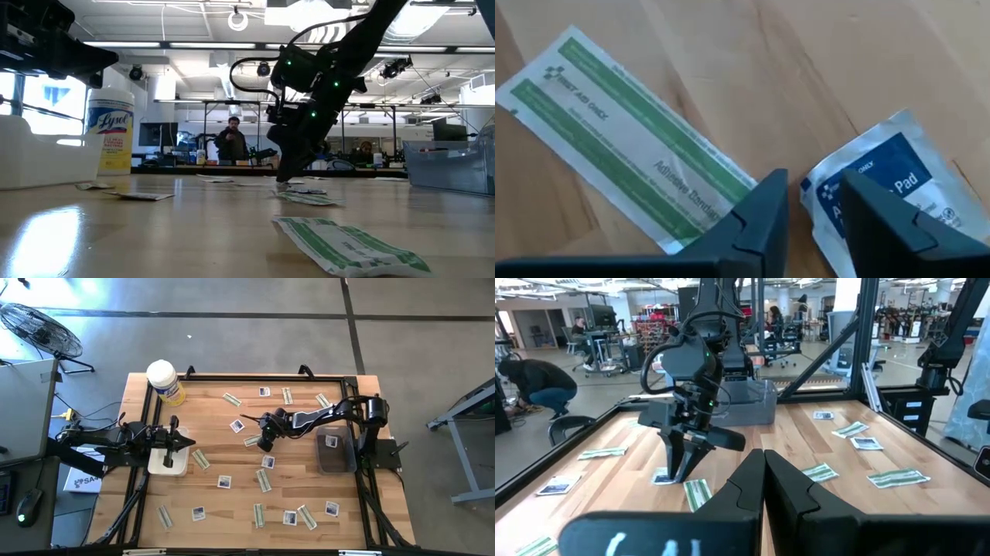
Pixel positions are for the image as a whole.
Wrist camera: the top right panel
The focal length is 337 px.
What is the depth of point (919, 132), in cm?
12.0
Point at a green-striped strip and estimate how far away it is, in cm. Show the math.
Pixel: (624, 138)
Edges: (586, 181), (660, 98)
Size in pixels = √((660 - 586)² + (181 - 98)²) = 111 px
Actual size ≈ 3.5 cm
Distance from the camera = focal length × actual size / size in pixels = 337 × 3.5 / 111 = 10.6 cm
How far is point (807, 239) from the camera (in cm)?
11.0
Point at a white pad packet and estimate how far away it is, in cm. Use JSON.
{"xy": [914, 156], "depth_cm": 11.8}
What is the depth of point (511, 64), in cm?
11.4
